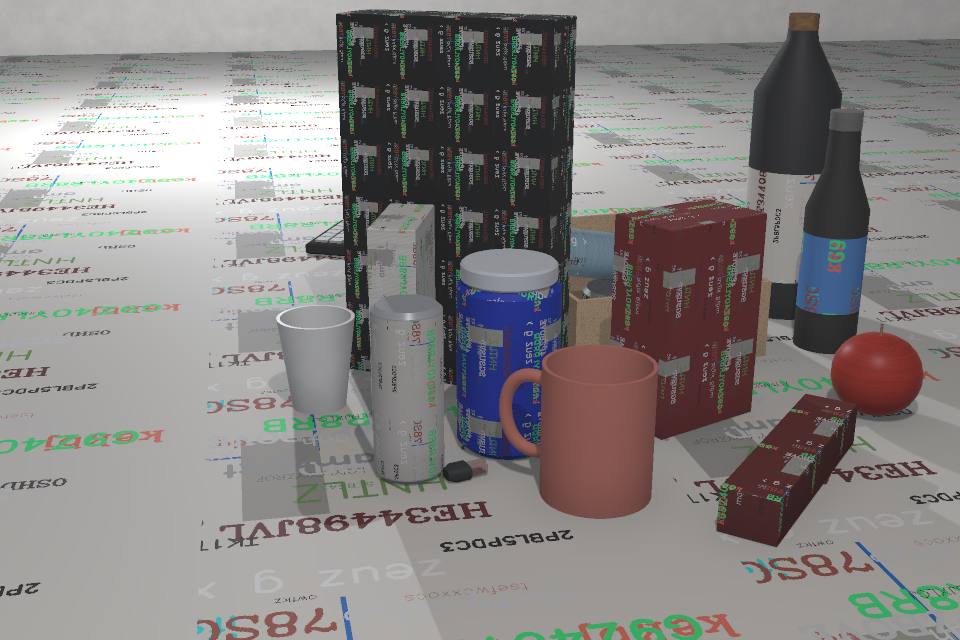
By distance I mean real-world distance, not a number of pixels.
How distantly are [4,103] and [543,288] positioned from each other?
7.353 feet

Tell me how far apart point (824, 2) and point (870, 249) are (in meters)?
3.013

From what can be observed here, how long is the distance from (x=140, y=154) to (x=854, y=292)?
1426 millimetres

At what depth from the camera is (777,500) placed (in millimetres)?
770

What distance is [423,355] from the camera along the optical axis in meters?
0.834

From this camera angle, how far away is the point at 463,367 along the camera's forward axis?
35.36 inches

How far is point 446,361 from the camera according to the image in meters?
1.051

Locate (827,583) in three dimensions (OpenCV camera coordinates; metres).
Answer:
(0.220, 0.167, 0.738)

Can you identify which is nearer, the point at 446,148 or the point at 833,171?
the point at 446,148

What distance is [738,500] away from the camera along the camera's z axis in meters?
0.785

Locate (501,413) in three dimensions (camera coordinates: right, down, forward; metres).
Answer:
(0.016, 0.069, 0.866)

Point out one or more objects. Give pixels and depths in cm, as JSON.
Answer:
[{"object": "bottle", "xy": [789, 151], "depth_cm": 117.9}]

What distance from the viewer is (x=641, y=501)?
0.828 m

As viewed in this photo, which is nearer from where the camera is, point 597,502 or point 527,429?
point 597,502

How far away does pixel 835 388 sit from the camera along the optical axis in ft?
3.248

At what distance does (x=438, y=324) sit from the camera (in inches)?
33.00

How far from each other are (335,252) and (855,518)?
819 mm

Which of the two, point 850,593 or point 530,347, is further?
point 530,347
